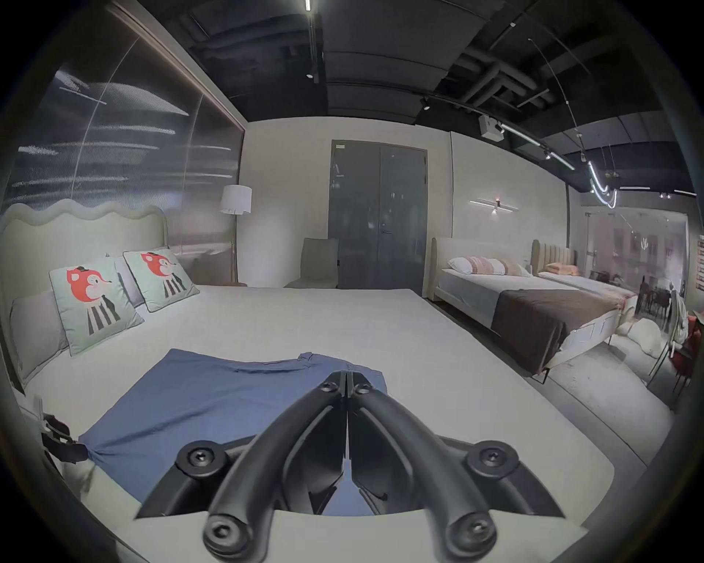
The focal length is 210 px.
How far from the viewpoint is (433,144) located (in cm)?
265.5

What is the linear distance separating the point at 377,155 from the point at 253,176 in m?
1.829

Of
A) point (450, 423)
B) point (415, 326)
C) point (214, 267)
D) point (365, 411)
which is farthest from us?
point (214, 267)

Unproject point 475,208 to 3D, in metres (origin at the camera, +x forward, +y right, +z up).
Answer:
(2.864, 1.992, 1.211)

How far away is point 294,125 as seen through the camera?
2459 mm

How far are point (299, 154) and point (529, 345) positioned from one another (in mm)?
3389

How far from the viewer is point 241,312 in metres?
0.867

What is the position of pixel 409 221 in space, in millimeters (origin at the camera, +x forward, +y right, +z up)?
(2886, 831, 892)

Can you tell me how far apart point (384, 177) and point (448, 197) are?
3.487ft

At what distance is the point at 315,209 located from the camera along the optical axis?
9.006 feet

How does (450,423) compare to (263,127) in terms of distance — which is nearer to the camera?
(450,423)

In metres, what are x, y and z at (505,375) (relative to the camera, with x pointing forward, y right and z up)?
(0.447, 0.435, -0.261)

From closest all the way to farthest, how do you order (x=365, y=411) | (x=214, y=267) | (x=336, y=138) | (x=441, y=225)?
1. (x=365, y=411)
2. (x=214, y=267)
3. (x=336, y=138)
4. (x=441, y=225)

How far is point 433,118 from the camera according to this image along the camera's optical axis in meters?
2.550

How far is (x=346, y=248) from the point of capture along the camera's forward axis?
2894 mm

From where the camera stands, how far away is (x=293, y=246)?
2804 mm

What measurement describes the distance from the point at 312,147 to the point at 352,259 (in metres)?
1.747

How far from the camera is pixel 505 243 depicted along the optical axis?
3.011m

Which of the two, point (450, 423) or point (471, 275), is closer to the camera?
point (450, 423)

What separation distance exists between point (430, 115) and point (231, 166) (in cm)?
317.8

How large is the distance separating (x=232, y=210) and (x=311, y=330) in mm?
1982

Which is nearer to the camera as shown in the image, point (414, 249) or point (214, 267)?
point (214, 267)

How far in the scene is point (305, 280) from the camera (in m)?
1.983
